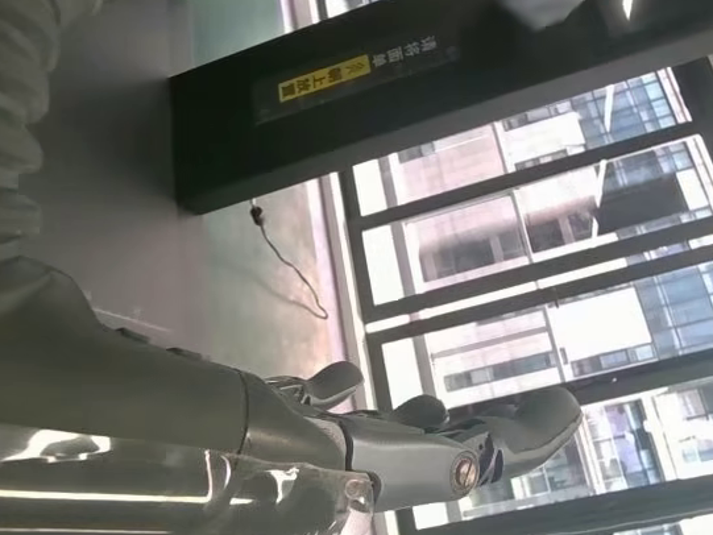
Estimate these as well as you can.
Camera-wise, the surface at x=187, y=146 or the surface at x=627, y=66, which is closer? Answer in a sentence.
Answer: The surface at x=627, y=66 is closer.
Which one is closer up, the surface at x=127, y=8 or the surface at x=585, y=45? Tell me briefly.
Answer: Looks like the surface at x=585, y=45.
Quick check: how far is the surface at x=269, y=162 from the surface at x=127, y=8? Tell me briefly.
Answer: roughly 21.9 cm
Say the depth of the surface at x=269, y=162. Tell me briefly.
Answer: Depth: 54.0 cm.
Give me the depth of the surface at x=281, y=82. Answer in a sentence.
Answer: It's 56.0 cm away.
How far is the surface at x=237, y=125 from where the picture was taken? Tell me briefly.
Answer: 56.7 cm.
